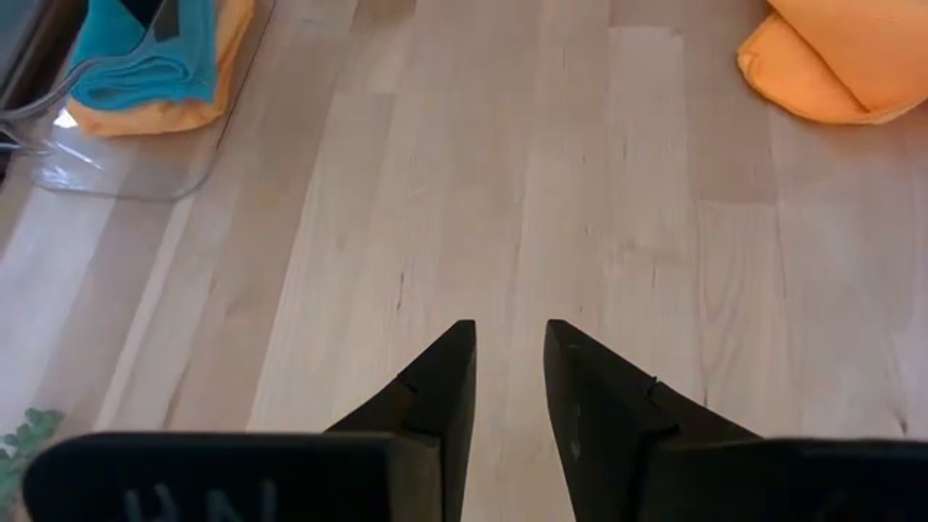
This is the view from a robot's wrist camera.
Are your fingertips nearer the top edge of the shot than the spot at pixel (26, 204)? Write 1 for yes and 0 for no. 0
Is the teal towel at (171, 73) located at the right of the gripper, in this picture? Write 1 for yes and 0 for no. 0
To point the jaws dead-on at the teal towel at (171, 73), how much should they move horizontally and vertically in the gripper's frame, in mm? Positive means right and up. (-202, 69)
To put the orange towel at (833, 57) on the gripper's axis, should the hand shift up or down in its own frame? up
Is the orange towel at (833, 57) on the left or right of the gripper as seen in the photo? right
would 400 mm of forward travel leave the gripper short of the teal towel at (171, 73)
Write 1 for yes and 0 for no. 0
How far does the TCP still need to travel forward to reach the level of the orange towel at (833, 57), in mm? 198
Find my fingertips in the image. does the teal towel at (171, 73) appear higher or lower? higher
